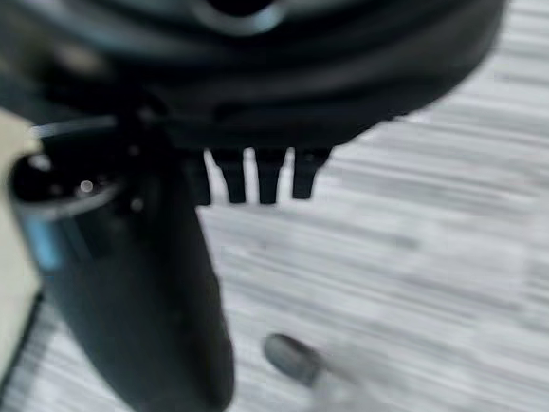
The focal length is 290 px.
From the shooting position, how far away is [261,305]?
0.61 m

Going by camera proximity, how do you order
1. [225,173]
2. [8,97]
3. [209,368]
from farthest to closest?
[225,173] → [209,368] → [8,97]

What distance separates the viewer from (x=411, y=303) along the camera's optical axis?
0.56 meters

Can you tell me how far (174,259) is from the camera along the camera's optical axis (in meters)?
0.07

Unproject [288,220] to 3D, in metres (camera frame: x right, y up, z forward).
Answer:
(0.032, -0.034, 0.653)

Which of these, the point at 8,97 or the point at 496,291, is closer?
the point at 8,97

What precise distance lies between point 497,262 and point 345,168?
343mm

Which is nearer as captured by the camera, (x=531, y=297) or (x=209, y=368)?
(x=209, y=368)

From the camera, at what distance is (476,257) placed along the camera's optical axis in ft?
1.86

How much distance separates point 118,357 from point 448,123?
0.76 metres

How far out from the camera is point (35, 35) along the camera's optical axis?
45 mm

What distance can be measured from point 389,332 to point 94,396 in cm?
69.0

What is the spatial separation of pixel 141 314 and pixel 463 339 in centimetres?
63.8

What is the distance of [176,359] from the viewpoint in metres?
0.07

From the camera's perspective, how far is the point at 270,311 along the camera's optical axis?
60.4cm

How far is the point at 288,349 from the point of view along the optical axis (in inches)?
21.91

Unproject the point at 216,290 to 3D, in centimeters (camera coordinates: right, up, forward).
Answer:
(-1.7, -2.5, 8.3)

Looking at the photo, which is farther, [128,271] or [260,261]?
[260,261]

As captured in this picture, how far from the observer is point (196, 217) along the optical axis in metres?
0.07

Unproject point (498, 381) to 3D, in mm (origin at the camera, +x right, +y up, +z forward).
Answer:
(392, -307, 504)

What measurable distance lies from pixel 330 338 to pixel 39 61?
23.99 inches

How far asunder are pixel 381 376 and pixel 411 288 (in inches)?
6.77

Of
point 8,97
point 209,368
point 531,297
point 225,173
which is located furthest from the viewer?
point 531,297
